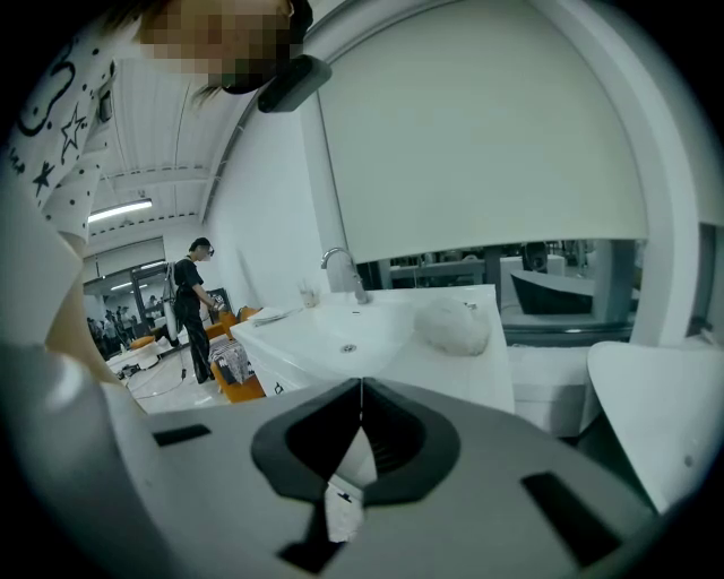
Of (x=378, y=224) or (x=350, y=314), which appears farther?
(x=378, y=224)

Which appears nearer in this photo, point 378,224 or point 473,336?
point 473,336

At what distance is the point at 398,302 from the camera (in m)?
0.652

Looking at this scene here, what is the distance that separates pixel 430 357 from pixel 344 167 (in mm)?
1052

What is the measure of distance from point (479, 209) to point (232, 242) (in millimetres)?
2444

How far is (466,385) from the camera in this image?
0.675ft

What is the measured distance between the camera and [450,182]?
612mm

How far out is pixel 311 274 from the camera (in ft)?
3.276

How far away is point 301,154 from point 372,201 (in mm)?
517

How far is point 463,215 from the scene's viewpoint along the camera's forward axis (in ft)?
2.057

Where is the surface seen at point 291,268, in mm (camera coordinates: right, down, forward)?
(-494, -150, 1112)

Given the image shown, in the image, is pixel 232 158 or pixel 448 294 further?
pixel 232 158

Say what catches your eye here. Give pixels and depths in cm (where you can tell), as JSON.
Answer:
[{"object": "distant person", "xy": [192, 305]}, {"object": "basin", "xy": [339, 328], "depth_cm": 76.6}]

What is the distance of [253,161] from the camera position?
3.647ft

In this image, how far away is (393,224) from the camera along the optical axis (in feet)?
2.693

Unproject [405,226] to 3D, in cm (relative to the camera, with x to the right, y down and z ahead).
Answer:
(20.5, -31.0, 78.9)

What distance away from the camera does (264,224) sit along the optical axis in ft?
3.927

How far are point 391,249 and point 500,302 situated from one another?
587 mm
